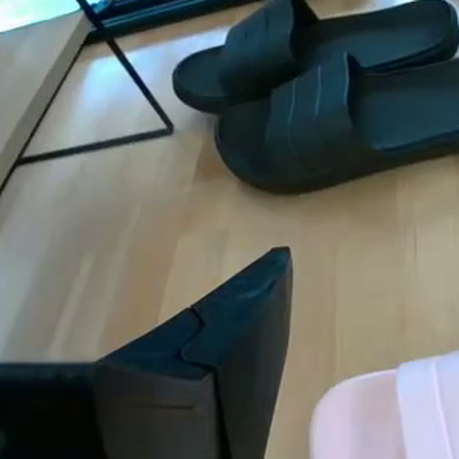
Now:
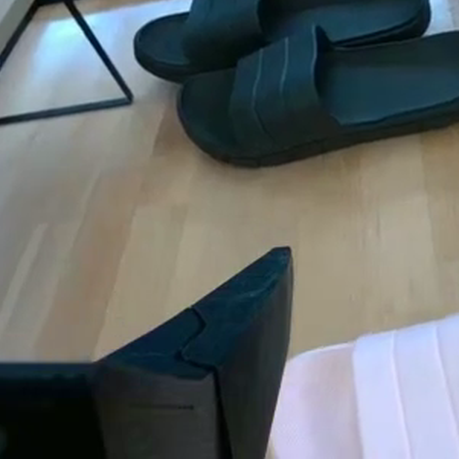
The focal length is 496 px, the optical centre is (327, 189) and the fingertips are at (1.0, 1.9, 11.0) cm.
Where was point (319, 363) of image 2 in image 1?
[364, 390]
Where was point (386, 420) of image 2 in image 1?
[433, 447]
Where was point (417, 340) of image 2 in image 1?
out of view
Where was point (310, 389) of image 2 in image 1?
[356, 416]
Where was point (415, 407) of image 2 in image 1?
out of view
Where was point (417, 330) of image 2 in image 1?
out of view
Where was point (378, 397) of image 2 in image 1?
[425, 424]
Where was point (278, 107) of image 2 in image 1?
[312, 134]
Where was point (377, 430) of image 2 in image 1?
[425, 458]
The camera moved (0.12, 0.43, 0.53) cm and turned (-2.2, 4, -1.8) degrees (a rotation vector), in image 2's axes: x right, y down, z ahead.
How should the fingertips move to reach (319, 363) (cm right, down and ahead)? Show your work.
In image 1: (364, 390)
Lens distortion: small
Without the rotation = (364, 390) rotated by (2.2, -4, 1.8) degrees = (323, 368)
Parallax in y = 368 − 363 = 5 px, too small to triangulate
Depth ≈ 27.5 cm
Right of the camera = (x − centre x) × depth / focal length = (319 − 327) × 27.5 / 496 = -0.4 cm
Down from the camera = (y − centre y) × depth / focal length = (363 − 189) × 27.5 / 496 = 9.6 cm
From the fingertips = (right, down, depth) − fingertips = (-0.4, 9.6, 27.5) − (1.0, 1.9, 11.0) = (-1.4, 7.7, 16.5) cm
Between the fingers? no
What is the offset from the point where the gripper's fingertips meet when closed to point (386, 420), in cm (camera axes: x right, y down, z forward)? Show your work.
In image 1: (433, 447)
Lens distortion: small
Without the rotation = (433, 447) rotated by (2.2, -4, 1.8) degrees = (388, 423)
Parallax in y = 423 − 420 = 3 px, too small to triangulate
Depth ≈ 22.6 cm
Right of the camera = (x − centre x) × depth / focal length = (386 − 327) × 22.6 / 496 = 2.7 cm
Down from the camera = (y − centre y) × depth / focal length = (420 − 189) × 22.6 / 496 = 10.5 cm
From the fingertips = (right, down, depth) − fingertips = (2.7, 10.5, 22.6) − (1.0, 1.9, 11.0) = (1.7, 8.6, 11.6) cm
Between the fingers? no
